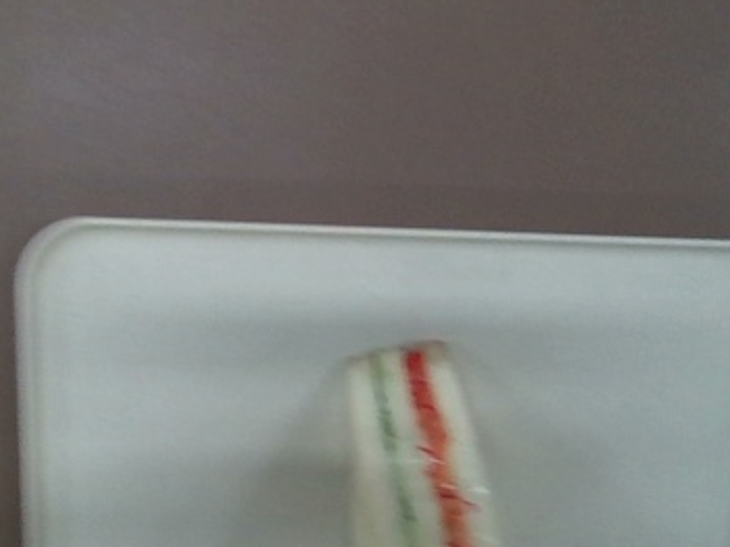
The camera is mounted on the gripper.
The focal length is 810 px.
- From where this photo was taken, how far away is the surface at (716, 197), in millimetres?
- 411 millimetres
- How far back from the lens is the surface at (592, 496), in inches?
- 16.5 inches
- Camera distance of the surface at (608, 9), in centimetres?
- 39.4 centimetres
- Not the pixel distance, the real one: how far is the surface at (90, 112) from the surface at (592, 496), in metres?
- 0.312 metres
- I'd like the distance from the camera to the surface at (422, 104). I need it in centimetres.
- 38.7 centimetres
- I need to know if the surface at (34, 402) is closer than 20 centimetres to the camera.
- nope
